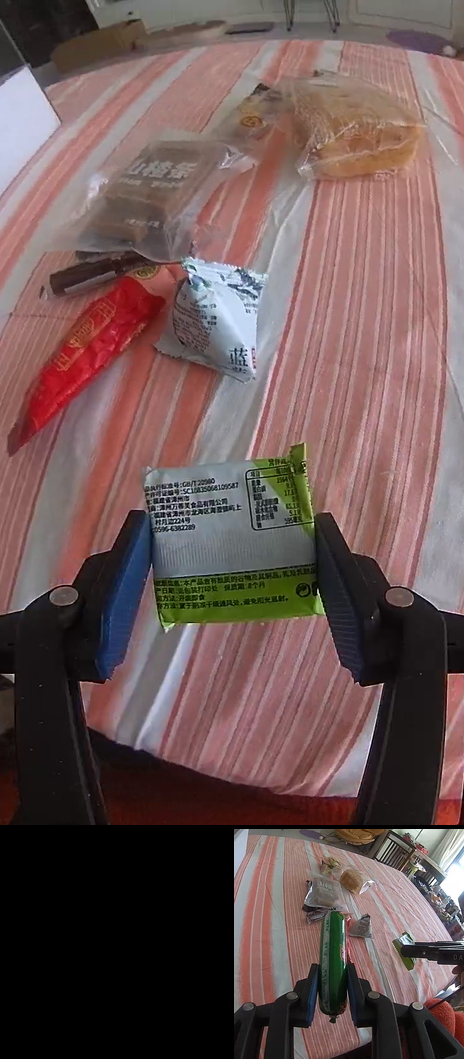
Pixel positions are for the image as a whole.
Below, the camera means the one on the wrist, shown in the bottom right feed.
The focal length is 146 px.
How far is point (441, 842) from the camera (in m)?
2.169
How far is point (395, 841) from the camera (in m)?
1.928
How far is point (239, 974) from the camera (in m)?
0.175
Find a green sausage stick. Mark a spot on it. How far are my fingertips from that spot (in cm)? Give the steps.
Where the fingertips would meet: at (331, 968), depth ≈ 13.1 cm
Green sausage stick: at (333, 957), depth ≈ 11.6 cm
Ahead = object depth − fingertip depth = 11.6 − 13.1 = -1.5 cm
Right of the fingertips ≈ 0.1 cm
Down from the fingertips ≈ -1.3 cm
Straight-line distance = √(ahead² + right² + down²) = √((-1.5)² + 0.1² + (-1.3)²) = 2.0 cm
